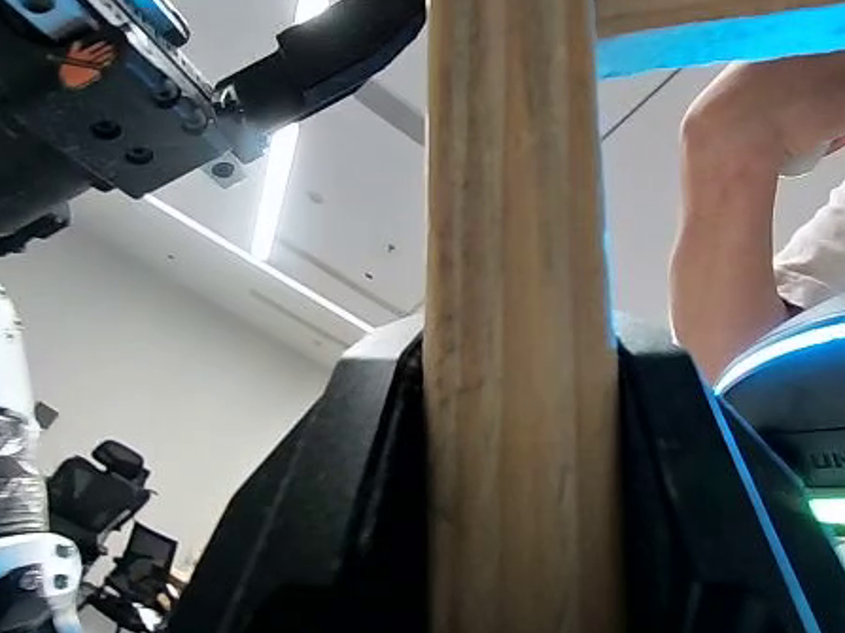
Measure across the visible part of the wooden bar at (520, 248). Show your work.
Actual size ≈ 2.2 cm
Opposite edges: (429, 249), (601, 248)
Size in the image = √((601 − 429)² + (249 − 248)²) = 172 px
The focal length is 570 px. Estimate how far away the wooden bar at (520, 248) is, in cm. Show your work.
Depth = focal length × actual size ÷ size in the image = 570 × 2.2 ÷ 172 = 7.3 cm
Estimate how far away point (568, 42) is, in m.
0.080
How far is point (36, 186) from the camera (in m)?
0.143
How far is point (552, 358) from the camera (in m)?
0.069
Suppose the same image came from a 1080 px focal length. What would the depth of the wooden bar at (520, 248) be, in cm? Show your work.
Depth = focal length × actual size ÷ size in the image = 1080 × 2.2 ÷ 172 = 13.8 cm
